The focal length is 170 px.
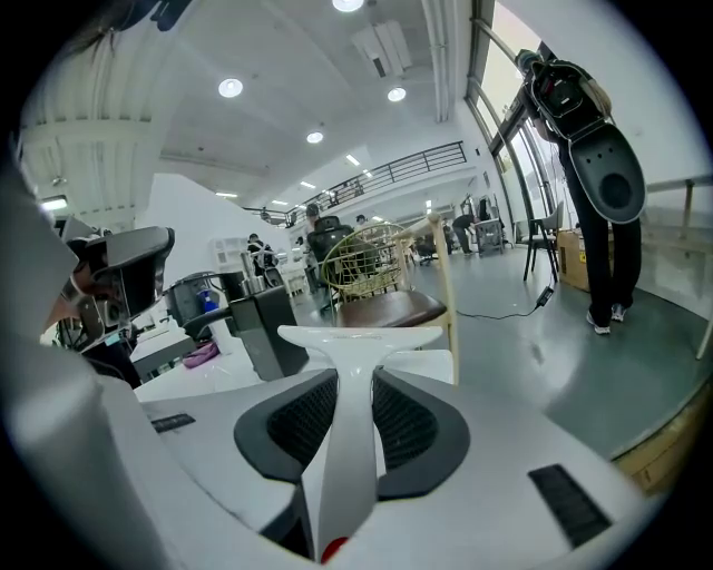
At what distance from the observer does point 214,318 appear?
0.226 meters

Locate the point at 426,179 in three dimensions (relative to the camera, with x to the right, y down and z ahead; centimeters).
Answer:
(227.3, -339.9, 479.0)

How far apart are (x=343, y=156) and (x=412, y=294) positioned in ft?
22.989

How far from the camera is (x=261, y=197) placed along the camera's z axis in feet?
23.990

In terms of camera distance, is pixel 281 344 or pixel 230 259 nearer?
pixel 281 344

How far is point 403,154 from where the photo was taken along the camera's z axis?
485.4cm

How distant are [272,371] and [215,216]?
180.43 inches

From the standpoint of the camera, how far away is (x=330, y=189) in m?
6.363

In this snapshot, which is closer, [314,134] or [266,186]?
[314,134]

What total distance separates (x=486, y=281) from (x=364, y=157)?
20.149 feet

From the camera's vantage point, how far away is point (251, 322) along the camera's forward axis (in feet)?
0.674

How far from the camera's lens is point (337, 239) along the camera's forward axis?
186.3 cm

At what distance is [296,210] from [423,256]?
603.9 centimetres

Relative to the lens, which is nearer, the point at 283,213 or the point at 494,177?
the point at 494,177

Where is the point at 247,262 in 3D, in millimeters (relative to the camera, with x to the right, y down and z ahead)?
(-162, -30, 222)

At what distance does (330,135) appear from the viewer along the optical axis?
15.778ft

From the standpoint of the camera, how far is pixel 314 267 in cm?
208.4
